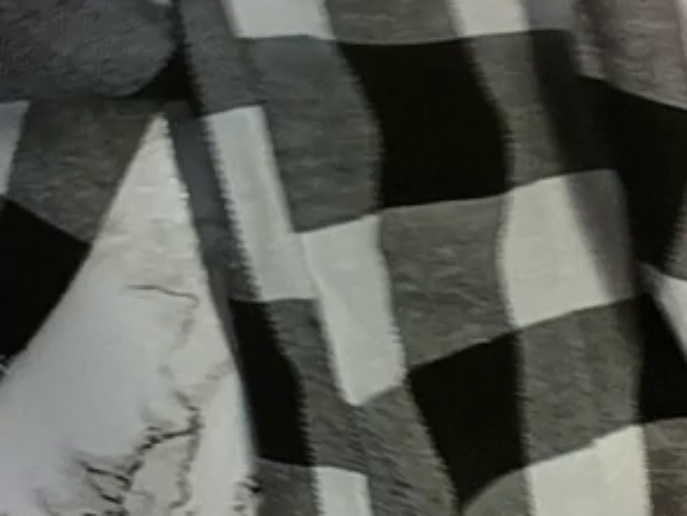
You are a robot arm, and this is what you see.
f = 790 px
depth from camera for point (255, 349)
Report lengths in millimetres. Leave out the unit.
172
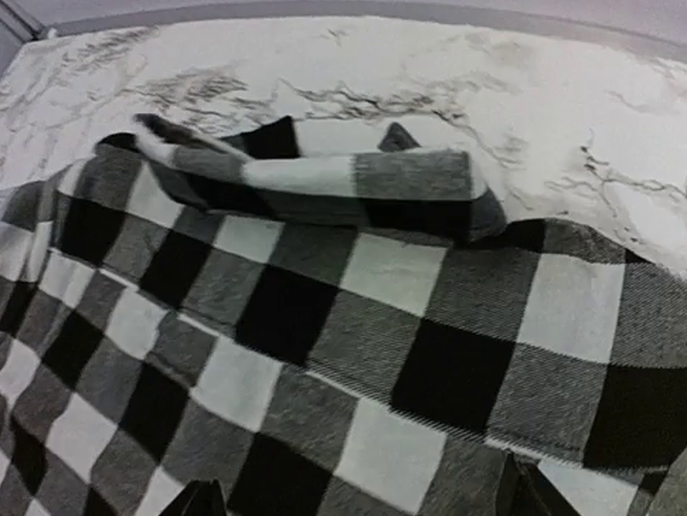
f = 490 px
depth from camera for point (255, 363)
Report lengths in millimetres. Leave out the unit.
214
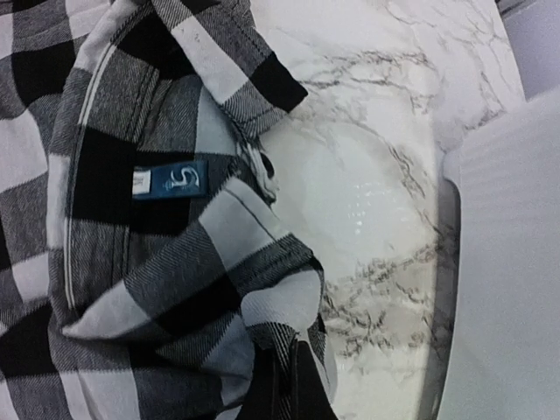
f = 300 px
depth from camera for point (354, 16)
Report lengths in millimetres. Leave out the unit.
187
